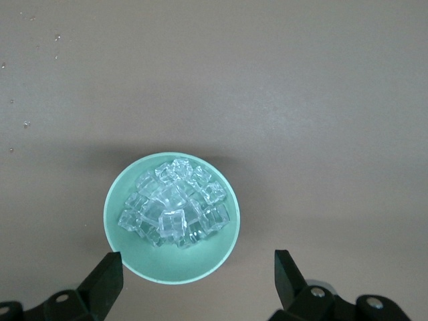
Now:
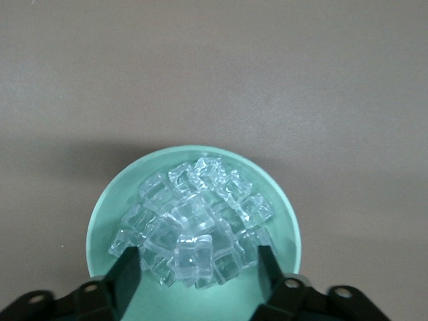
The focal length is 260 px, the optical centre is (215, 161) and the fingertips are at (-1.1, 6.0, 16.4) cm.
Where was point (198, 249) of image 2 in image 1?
[174, 217]
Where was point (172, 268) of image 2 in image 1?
[160, 232]
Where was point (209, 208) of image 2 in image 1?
[183, 192]
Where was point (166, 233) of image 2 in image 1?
[155, 211]
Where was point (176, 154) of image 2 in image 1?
[159, 158]
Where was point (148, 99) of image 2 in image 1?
[139, 119]
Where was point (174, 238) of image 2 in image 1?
[161, 213]
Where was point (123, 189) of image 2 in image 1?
[125, 182]
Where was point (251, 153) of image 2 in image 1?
[212, 153]
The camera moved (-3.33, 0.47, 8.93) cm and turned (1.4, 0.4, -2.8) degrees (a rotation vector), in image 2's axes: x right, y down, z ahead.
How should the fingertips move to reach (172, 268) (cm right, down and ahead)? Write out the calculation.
Same point in image 1: (160, 232)
Lens distortion: small
Corrected for the turn = (160, 232) rotated by (-1.4, -0.4, 2.8) degrees = (154, 236)
Shift in y = 236 - 268 = -32 px
Pixels from centre = 236 - 161 = 75 px
Depth = (focal length * move down - pixels from centre * move ahead) / shift = (260 * 0.47 - 75 * 8.93) / (-32) = (122.2 - 669.75) / (-32) = -547.55 / (-32) = 17.1 cm
Right of the camera = (x - centre x) * depth / focal length = (172 - 215) * 17.1 / 260 = -2.8 cm
Down from the camera = (y - centre y) * depth / focal length = (268 - 161) * 17.1 / 260 = 7.0 cm
From the fingertips = (right, down, depth) - fingertips = (-2.8, 7.0, 17.1) - (-1.1, 6.0, 16.4) = (-1.7, 1.0, 0.7) cm
Between the fingers? maybe
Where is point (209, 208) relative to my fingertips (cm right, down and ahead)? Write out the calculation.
Same point in image 1: (183, 192)
Lens distortion: small
Corrected for the turn = (183, 192) rotated by (-1.4, -0.4, 2.8) degrees = (179, 197)
Shift in x = 179 - 209 = -30 px
Pixels from centre = 179 - 215 = -36 px
Depth = (focal length * move right - pixels from centre * move ahead) / shift = (260 * (-3.33) - (-36) * 8.93) / (-30) = (-865.8 - (-321.48)) / (-30) = -544.32 / (-30) = 18.1 cm
Right of the camera = (x - centre x) * depth / focal length = (209 - 215) * 18.1 / 260 = -0.4 cm
Down from the camera = (y - centre y) * depth / focal length = (208 - 161) * 18.1 / 260 = 3.3 cm
From the fingertips = (right, down, depth) - fingertips = (-0.4, 3.3, 18.1) - (-1.1, 6.0, 16.4) = (0.7, -2.7, 1.7) cm
Between the fingers? no
